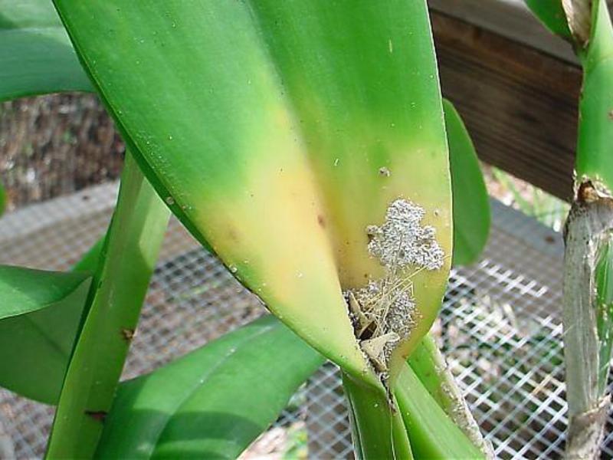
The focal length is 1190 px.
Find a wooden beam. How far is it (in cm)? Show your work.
Position in the image: (512, 100)
Edge pixels: (435, 1), (572, 193)
Size in pixels = √((572 - 435)² + (193 - 1)²) = 236 px
Physical size ≈ 15.0 cm
Depth = focal length × physical size / size in pixels = 1190 × 15.0 / 236 = 75.6 cm
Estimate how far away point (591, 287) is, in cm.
52.1
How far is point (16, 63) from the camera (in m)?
0.538
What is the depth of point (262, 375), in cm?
59.0
